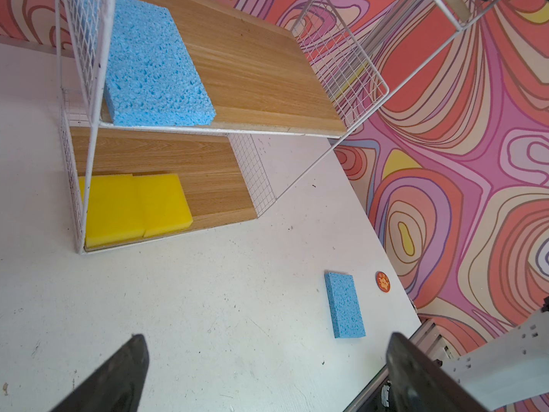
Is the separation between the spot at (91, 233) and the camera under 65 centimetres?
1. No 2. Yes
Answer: 2
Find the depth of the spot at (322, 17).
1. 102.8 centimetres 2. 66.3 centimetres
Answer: 2
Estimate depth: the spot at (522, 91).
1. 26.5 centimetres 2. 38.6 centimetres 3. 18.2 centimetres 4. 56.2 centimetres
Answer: 4
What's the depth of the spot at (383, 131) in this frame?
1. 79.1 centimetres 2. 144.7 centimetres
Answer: 1
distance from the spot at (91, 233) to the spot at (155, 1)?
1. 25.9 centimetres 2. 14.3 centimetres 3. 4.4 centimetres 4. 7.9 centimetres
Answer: 1
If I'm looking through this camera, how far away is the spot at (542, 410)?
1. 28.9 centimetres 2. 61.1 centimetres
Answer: 2
